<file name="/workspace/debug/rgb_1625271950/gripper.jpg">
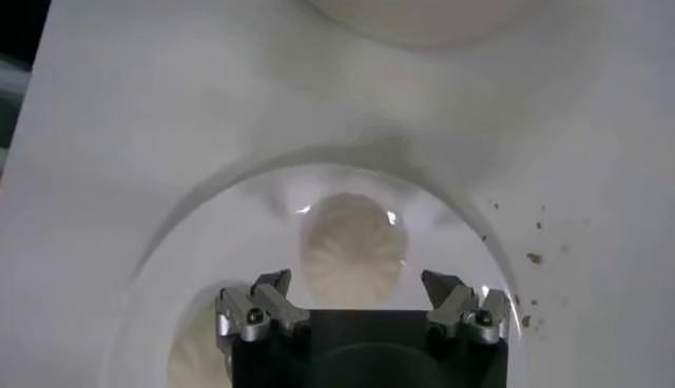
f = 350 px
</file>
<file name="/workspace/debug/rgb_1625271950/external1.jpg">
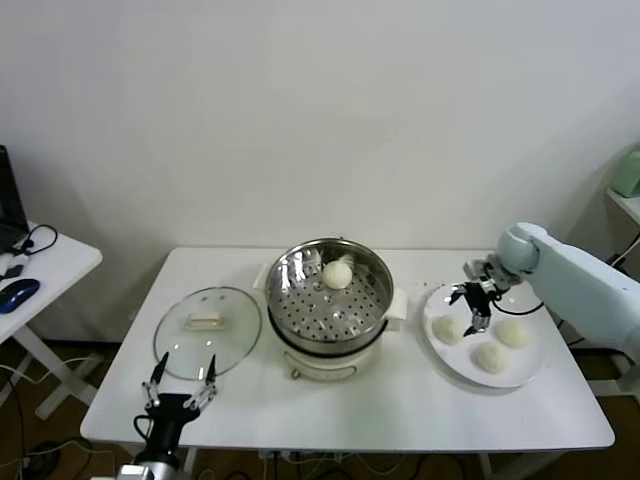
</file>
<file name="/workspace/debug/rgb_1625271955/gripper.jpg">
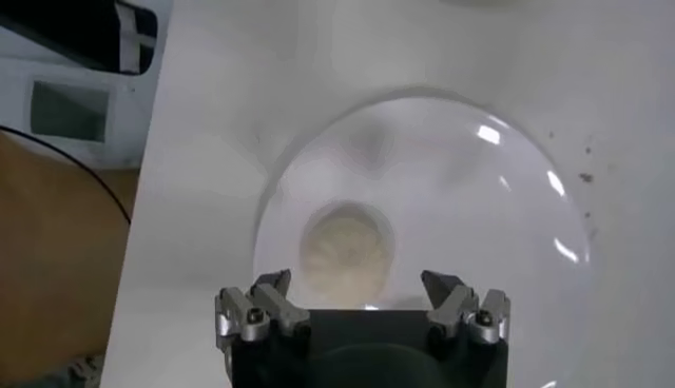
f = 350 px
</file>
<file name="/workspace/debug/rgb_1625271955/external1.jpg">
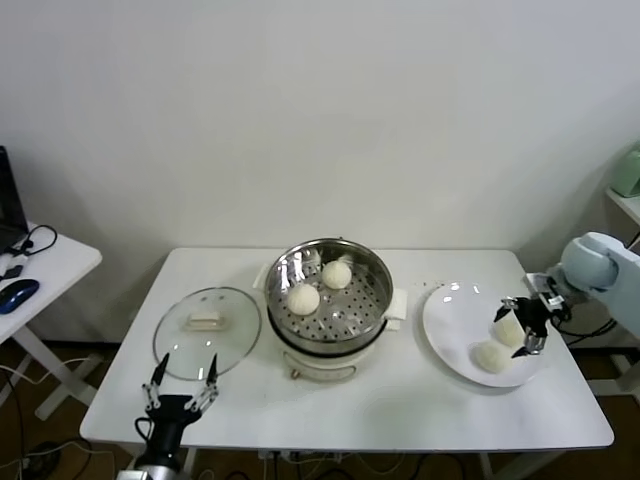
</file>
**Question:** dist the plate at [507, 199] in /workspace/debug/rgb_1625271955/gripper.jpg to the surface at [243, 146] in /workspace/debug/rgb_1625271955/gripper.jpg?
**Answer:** 266 mm

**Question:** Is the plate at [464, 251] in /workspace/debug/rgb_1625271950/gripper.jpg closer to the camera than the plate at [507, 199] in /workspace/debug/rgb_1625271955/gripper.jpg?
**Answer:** yes

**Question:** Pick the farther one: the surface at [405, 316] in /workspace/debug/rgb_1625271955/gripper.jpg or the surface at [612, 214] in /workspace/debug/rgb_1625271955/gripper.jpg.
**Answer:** the surface at [612, 214] in /workspace/debug/rgb_1625271955/gripper.jpg

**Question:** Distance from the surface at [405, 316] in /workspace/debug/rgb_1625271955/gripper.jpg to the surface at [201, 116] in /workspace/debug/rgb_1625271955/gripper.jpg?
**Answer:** 272 mm

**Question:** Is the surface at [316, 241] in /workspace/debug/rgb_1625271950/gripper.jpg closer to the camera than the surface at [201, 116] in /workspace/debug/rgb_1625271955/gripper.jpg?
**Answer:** yes

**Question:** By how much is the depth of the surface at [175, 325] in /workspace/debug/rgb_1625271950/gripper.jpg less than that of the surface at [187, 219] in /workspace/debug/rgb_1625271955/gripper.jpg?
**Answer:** 58 mm

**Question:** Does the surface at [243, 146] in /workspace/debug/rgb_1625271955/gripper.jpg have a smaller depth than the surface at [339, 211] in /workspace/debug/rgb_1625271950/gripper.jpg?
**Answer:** no

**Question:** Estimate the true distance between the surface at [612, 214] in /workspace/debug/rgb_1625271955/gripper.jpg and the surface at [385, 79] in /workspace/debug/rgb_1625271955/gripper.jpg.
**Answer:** 279 mm

